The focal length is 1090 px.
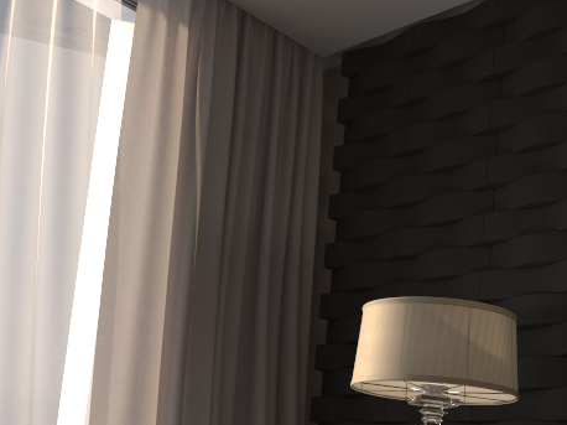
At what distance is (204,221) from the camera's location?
392 centimetres

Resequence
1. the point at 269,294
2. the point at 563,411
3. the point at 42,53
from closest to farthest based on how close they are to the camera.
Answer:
the point at 563,411 < the point at 42,53 < the point at 269,294

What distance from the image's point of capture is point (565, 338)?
10.7ft

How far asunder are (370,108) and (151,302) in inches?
48.6

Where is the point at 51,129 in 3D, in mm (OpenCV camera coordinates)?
(-744, -263, 3559)

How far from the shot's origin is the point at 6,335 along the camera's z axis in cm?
330

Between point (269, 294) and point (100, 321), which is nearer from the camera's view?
point (100, 321)

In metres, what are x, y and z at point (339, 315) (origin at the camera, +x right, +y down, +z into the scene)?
(0.21, 0.39, 4.10)

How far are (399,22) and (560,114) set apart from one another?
2.93ft

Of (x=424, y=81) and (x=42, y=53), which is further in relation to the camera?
(x=424, y=81)

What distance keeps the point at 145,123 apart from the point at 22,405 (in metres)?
1.05

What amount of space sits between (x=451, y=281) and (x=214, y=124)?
1.04 metres

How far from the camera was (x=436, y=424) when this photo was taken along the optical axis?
9.63 ft

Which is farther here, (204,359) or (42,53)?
(204,359)

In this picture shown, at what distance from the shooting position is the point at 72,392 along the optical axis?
3437mm

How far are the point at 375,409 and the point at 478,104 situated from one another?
1.13 m

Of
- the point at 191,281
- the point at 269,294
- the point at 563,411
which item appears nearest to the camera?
the point at 563,411

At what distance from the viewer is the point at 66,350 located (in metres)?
3.44

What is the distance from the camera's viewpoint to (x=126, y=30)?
4.32m

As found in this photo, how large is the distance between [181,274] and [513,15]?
145cm

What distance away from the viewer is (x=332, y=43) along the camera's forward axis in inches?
174

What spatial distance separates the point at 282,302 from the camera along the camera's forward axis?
13.8ft

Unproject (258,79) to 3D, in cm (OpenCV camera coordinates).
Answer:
(-9, -50, 424)
